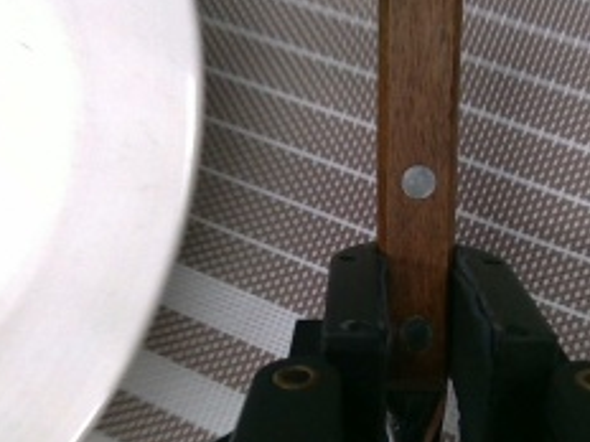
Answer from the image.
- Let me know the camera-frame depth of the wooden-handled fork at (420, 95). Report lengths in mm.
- 81 millimeters or so.
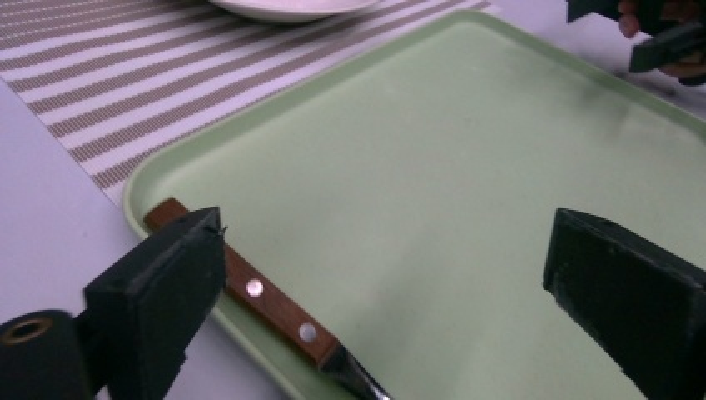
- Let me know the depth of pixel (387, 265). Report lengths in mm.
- 175 millimeters or so.
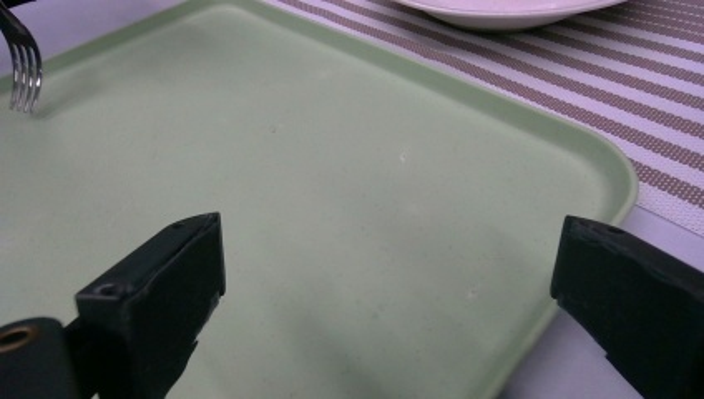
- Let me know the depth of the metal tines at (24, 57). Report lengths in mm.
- 250 millimeters or so.
